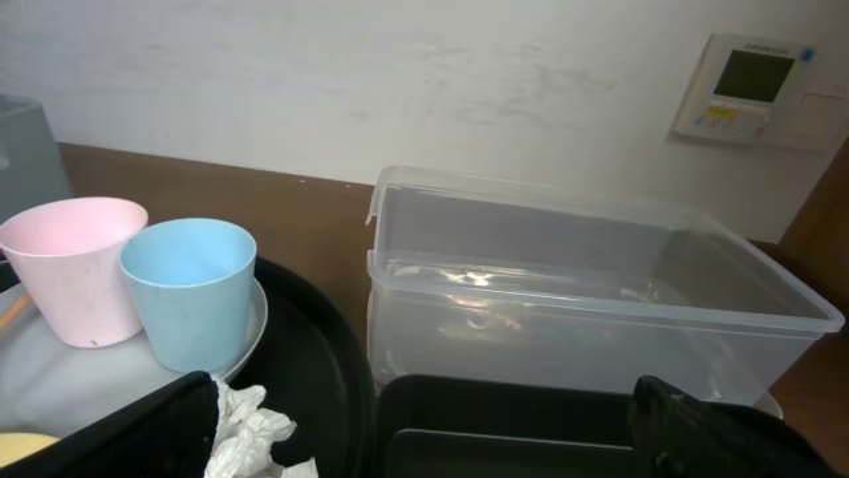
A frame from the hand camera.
Prompt: Looking down from my wrist, is the blue cup at (190, 258) off to my left? Answer yes or no.
Response: yes

Prompt: Which side of the fingers is the pink cup at (63, 239) on, and how far over (cm)? Reply in plain English.
Response: Maybe 24.6 cm left.

Prompt: what's the forward distance to the blue cup at (190, 258) from the fingertips along the approach axis
(Unit: cm) Reply in plain English.
Response: Estimated 19.2 cm.

